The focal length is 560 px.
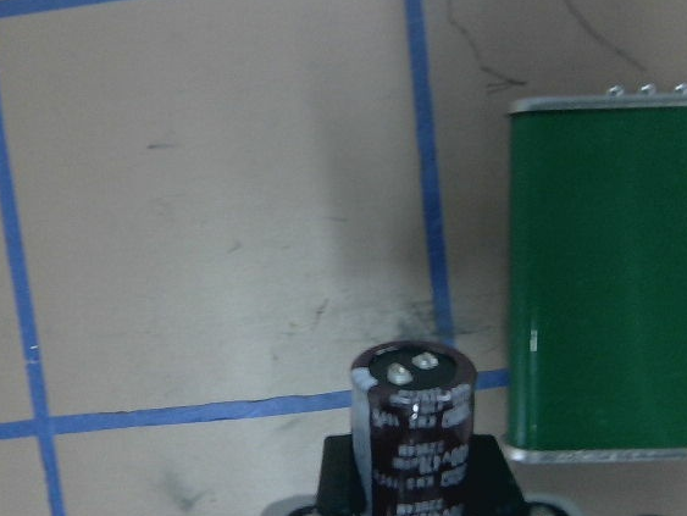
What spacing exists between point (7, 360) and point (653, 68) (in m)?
0.401

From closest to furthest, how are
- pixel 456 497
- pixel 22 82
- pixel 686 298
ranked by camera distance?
pixel 456 497
pixel 686 298
pixel 22 82

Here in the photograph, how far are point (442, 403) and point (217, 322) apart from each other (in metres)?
0.219

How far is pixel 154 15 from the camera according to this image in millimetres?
320

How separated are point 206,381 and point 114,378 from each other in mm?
55

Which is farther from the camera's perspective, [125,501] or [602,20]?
[125,501]

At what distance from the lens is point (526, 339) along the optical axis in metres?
0.261

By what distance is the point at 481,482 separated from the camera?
0.435 feet

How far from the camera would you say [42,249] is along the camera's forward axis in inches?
13.08

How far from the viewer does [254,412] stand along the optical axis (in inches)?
12.99

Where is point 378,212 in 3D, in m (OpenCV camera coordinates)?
(0.020, -0.025, 0.317)

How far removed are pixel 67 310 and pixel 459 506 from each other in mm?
275

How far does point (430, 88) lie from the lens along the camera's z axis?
1.008 ft

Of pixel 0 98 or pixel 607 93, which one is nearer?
pixel 607 93

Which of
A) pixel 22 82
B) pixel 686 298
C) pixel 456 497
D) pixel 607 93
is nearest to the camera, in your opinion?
pixel 456 497

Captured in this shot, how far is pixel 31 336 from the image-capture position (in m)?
0.337

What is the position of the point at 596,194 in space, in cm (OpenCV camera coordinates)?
(11.3, -2.8, 24.8)

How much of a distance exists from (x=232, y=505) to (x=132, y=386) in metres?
0.093

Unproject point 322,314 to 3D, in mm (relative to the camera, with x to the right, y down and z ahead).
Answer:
(-12, 32, 325)

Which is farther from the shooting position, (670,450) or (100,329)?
(100,329)

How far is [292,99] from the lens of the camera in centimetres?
31.9

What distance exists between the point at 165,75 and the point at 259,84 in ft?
0.176

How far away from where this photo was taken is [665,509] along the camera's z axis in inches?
12.51
